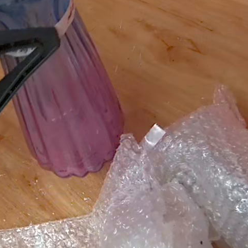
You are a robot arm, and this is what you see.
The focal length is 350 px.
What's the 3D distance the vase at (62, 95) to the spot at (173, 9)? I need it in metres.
Best guess: 0.357 metres.
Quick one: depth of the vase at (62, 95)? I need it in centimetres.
It's about 31.0 centimetres away.
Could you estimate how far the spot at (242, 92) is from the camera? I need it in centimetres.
49.1 centimetres, roughly.
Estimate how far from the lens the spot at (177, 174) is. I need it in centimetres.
I'd estimate 33.8 centimetres.
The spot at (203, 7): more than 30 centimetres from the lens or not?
Yes.
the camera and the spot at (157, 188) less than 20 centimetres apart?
No.
